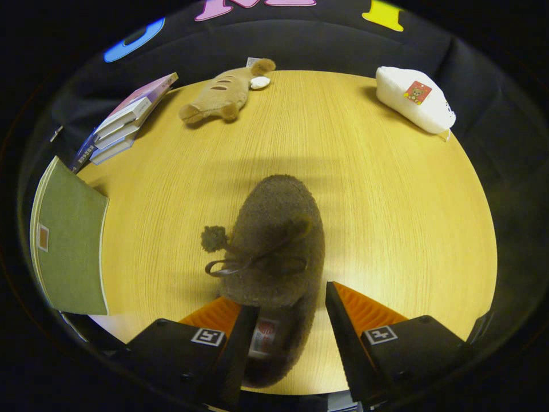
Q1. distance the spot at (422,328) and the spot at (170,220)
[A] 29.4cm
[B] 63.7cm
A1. A

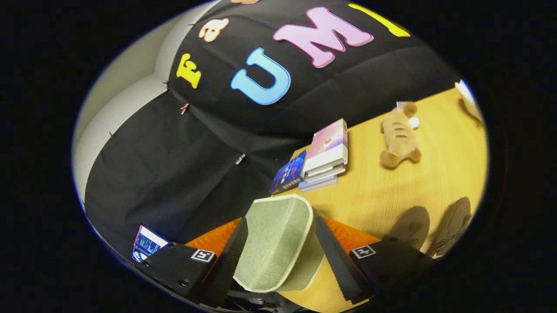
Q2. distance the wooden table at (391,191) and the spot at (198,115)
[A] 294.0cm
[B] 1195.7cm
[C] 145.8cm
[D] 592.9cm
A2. C

